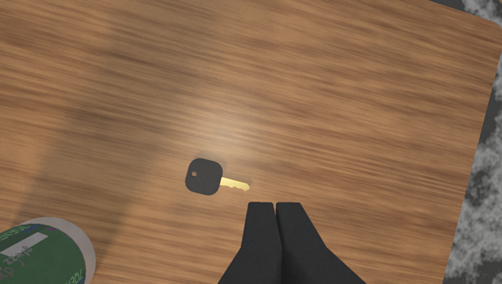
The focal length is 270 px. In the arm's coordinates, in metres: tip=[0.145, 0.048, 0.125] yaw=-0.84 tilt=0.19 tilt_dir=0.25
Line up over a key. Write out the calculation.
Key: pixel (209, 177)
Going straight down, the gripper lands at: (247, 179)
Error right in the picture ≈ -0.031 m
Error up in the picture ≈ 0.002 m
Picture right, in the arm's axes = (cos(yaw), sin(yaw)) = (cos(-0.84), sin(-0.84)) = (0.667, -0.745)
Picture up, in the arm's axes = (-sin(yaw), cos(yaw)) = (0.745, 0.667)
Move = error right · picture right + error up · picture up = -0.031 · (0.667, -0.745) + 0.002 · (0.745, 0.667) = (-0.019, 0.024) m
New position = tip + move = (0.145, 0.048) + (-0.019, 0.024) = (0.126, 0.072) m
Distance to move = √((-0.019)² + 0.024²) = 0.031 m
Already lined up (within 0.02 m)? 0.031 ≥ 0.02, so no
